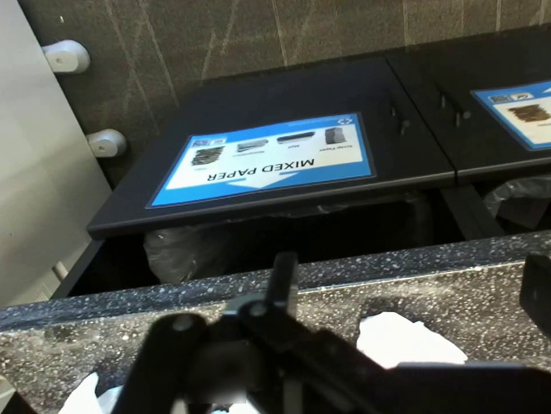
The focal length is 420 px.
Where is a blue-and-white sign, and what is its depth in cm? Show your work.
Position in the image: (305, 151)
Edge pixels: (170, 172), (365, 143)
Span in the image = √((365 - 170)² + (172 - 143)²) = 197 px
Actual span ≈ 28.2 cm
Distance = focal length · actual span / span in the image = 420 · 28.2 / 197 = 60.1 cm
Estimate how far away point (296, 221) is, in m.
0.571
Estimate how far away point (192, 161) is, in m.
0.627
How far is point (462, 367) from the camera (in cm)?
9.6
